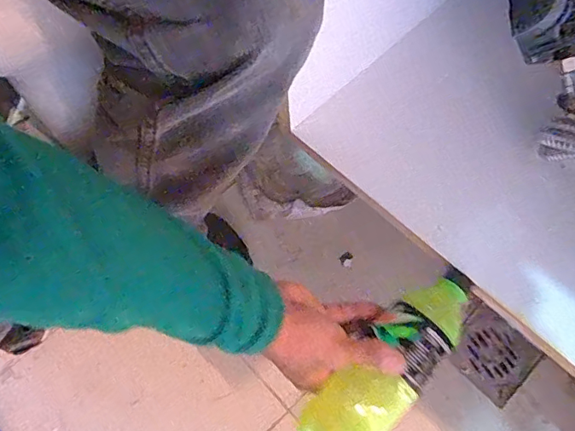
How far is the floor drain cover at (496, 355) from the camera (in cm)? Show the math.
Edge pixels: (463, 325), (526, 379)
Actual size ≈ 10.9 cm
Apparent size = sqrt((526 - 463)^2 + (379 - 325)^2) = 83 px
Focal length ≈ 480 px
Distance = focal length * actual size / apparent size = 480 * 10.9 / 83 = 63.0 cm
